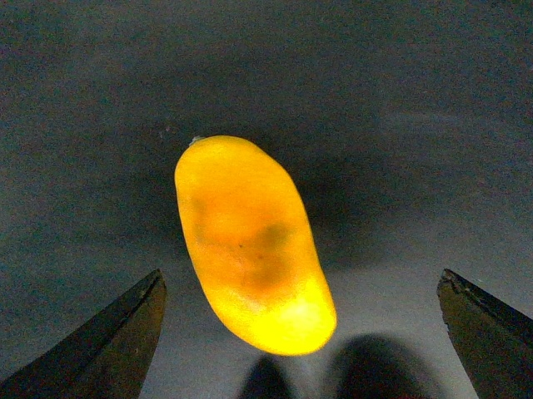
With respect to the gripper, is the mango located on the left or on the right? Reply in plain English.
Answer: Horizontally, the mango is offset from the gripper to the left.
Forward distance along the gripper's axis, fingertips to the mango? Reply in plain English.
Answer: The forward distance from the fingertips along the tool axis to the mango is 4.5 cm.
